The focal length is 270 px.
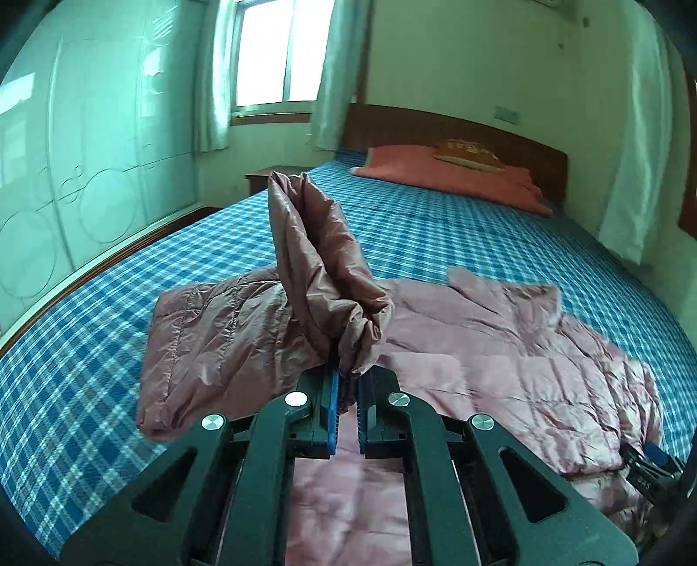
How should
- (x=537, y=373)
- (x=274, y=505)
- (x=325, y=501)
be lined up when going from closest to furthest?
(x=274, y=505) < (x=325, y=501) < (x=537, y=373)

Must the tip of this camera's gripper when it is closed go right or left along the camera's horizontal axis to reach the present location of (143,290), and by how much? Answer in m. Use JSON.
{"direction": "left", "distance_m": 0.307}

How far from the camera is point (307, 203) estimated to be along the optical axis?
0.13 metres

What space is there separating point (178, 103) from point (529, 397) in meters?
2.51

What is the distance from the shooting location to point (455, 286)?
14.06 inches

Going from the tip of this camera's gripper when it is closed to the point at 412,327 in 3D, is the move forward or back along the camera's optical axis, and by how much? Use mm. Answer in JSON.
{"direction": "forward", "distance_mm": 142}

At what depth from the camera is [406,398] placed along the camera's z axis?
76mm

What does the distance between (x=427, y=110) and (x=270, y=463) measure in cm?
180.5

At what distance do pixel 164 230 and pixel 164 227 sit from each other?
0.03 m

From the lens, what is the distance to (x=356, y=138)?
1.50 meters

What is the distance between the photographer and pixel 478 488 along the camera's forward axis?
0.149ft

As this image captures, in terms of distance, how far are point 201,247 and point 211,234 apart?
69 millimetres

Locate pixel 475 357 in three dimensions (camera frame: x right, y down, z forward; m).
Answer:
(0.127, 0.073, 0.240)

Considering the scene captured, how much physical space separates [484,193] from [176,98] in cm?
225.8

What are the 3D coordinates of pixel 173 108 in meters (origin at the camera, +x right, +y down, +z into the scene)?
(-1.364, -1.377, 1.446)

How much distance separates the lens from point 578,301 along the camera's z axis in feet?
1.29

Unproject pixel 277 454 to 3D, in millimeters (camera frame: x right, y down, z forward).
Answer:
(-16, 40, 53)

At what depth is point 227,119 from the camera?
1674 millimetres

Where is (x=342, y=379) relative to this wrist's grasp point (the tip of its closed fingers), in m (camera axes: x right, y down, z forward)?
(-0.002, 0.001, -0.034)

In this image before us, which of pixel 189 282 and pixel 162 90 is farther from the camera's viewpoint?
pixel 162 90

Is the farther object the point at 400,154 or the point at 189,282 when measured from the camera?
the point at 400,154

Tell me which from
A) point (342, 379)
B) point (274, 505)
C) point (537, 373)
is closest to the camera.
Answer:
point (274, 505)

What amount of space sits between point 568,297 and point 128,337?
0.72 meters

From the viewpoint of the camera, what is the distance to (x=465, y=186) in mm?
1060

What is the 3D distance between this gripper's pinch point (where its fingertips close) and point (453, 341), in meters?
0.17

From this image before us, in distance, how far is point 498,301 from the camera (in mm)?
339

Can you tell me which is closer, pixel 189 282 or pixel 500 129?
pixel 189 282
